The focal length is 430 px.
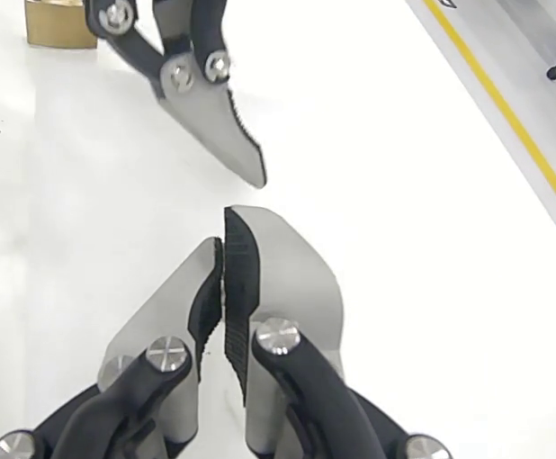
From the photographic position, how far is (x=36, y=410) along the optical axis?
162mm

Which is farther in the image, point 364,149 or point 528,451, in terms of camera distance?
point 364,149

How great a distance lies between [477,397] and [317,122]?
20.3 cm

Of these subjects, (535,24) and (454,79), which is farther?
(535,24)

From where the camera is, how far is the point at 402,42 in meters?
0.433

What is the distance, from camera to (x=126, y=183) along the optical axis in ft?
0.771

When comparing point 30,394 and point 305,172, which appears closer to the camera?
point 30,394

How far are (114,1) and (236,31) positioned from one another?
0.240 meters

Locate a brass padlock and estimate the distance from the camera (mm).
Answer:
(58, 15), 247 mm

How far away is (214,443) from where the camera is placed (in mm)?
186

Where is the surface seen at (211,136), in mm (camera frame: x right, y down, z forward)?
(-23, -34, 153)

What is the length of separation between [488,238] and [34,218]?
30.7 centimetres

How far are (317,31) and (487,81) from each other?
2122 mm

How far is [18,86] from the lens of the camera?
237 mm

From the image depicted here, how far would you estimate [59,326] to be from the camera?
0.183 meters

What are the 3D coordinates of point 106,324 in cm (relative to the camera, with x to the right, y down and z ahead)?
(-7.9, 4.4, 19.2)

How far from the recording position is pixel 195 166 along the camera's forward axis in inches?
10.24

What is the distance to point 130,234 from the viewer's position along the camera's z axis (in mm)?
221
